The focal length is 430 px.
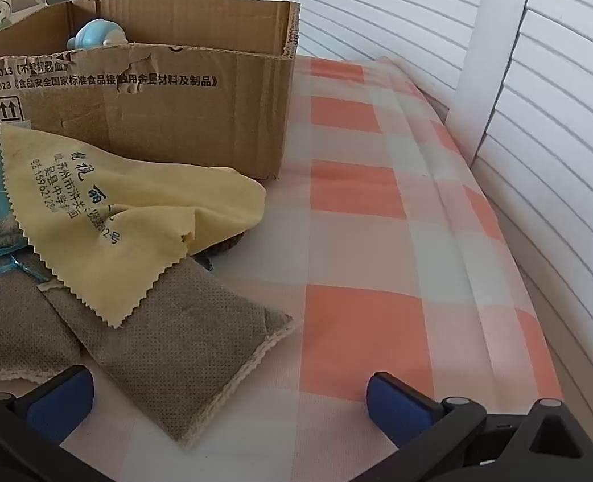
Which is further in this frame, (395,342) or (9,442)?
(395,342)

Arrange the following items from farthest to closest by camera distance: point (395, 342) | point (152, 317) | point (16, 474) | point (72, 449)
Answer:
1. point (395, 342)
2. point (152, 317)
3. point (72, 449)
4. point (16, 474)

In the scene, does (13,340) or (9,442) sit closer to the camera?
(9,442)

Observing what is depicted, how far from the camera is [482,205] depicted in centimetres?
27.0

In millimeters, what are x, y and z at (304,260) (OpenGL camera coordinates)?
(4, -9, -201)

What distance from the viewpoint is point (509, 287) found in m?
0.208

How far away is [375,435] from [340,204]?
0.442 feet

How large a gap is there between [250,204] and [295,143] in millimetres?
108

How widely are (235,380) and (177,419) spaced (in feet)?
0.083

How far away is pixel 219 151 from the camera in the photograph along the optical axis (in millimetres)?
225

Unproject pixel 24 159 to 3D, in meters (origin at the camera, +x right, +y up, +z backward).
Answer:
(-0.126, 0.041, -0.168)

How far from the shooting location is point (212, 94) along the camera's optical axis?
7.98 inches

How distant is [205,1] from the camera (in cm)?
37.8

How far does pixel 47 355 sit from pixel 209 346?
6.1 cm

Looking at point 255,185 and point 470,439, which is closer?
point 470,439

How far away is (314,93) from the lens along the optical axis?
1.190ft

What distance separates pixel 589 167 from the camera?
10.13 inches

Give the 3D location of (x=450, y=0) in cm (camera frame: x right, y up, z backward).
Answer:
(17.6, 26.2, -38.9)

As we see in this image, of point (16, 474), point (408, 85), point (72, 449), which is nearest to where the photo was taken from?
point (16, 474)

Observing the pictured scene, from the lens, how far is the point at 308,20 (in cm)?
68.9

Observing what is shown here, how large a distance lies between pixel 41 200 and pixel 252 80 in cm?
11.4

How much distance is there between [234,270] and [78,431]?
0.320 feet

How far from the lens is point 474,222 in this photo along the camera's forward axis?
0.815 feet
